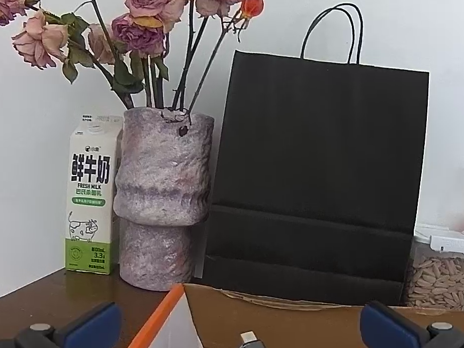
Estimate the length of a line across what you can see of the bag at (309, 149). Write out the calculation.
Physical size ~ 25.1 cm
Endpoints: (220, 138), (422, 165)
Size in pixels = sqrt((422 - 220)**2 + (165 - 138)**2) = 204 px
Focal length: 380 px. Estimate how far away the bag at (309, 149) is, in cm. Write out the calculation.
Depth = focal length * physical size / size in pixels = 380 * 25.1 / 204 = 46.8 cm
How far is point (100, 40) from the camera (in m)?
0.480
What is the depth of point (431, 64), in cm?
50.6
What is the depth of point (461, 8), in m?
0.483
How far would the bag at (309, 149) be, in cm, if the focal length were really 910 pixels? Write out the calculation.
Depth = focal length * physical size / size in pixels = 910 * 25.1 / 204 = 112.0 cm
